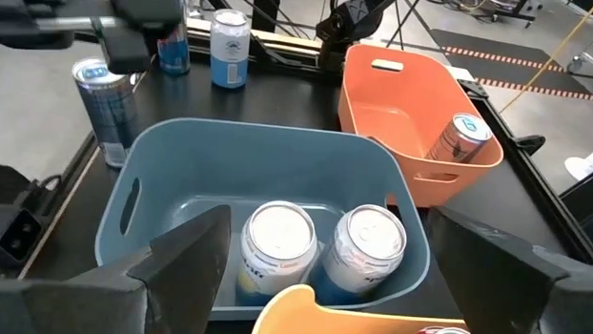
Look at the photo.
> What's the depth to the orange bin seen at (372, 99) (metres)?
Around 0.609 m.
> Roughly how much farther back than the spot at (383, 254) is the spot at (433, 311) (metres)?
Around 0.103 m.
> Could you estimate how far the spot at (326, 141) is from the camera (metres)?
Around 0.363 m.
> the spot at (318, 321) or the spot at (120, 41) nearer to camera
The spot at (120, 41).
> Okay, the spot at (514, 53) versus the spot at (399, 240): which one's closer to the camera?
The spot at (399, 240).
